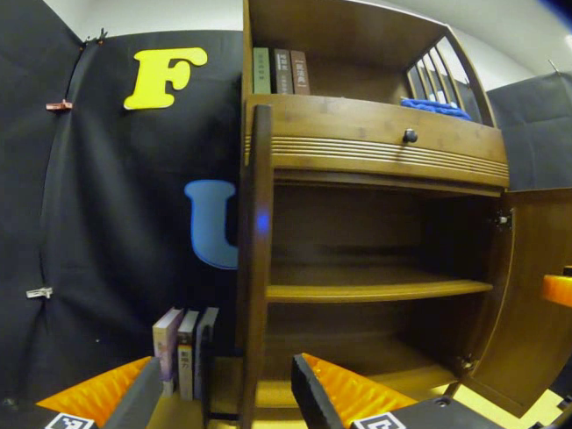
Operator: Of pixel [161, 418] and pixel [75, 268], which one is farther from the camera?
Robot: pixel [75, 268]
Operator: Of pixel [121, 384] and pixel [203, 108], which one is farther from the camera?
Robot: pixel [203, 108]
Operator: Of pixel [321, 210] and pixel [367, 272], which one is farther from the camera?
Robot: pixel [321, 210]
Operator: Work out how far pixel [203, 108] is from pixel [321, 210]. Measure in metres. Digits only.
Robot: 0.538
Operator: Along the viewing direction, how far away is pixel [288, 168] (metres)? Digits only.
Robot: 0.445
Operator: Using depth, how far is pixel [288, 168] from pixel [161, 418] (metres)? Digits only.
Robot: 0.673
